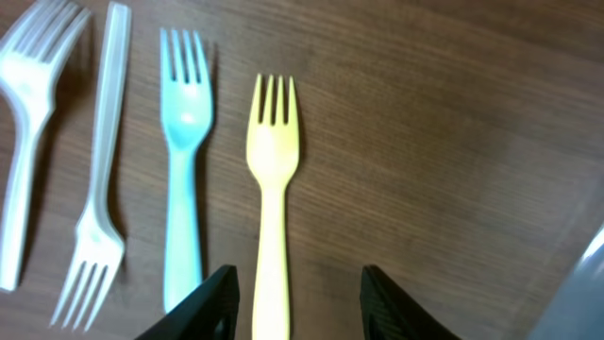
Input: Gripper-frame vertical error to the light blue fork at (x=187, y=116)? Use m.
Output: Up: 0.029 m.
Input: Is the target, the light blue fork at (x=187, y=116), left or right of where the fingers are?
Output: Left.
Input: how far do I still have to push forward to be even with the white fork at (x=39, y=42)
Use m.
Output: 0.080 m.
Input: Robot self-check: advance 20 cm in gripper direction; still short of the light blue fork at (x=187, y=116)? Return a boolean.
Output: False
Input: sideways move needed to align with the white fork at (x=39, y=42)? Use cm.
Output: Left: 12.1 cm.
